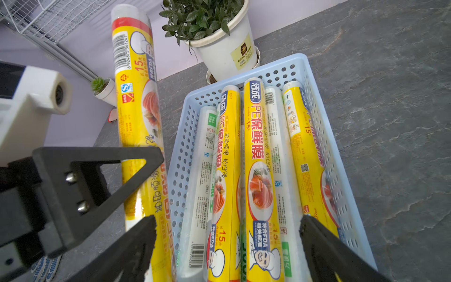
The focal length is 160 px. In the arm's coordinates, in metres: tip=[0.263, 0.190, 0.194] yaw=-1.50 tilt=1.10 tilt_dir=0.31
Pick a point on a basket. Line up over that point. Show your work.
Basket: pixel (289, 68)
Where the gripper would land: (266, 237)
Offset right in the picture ≈ 0.073 m
Offset up in the picture ≈ 0.251 m
Picture right, in the arm's axes = (cos(yaw), sin(yaw)) = (cos(-1.50), sin(-1.50)) = (0.071, -0.997)
Picture up, in the arm's axes = (-sin(yaw), cos(yaw)) = (0.997, 0.071)
Move = offset right × picture right + offset up × picture up = 0.073 × (0.071, -0.997) + 0.251 × (0.997, 0.071) = (0.255, -0.055) m
Goal = tip + move = (0.263, 0.190) + (0.255, -0.055) = (0.518, 0.135) m
Length of the move = √(0.255² + (-0.055)²) = 0.261 m
Lined up already (within 0.02 m)? 0.261 ≥ 0.02, so no
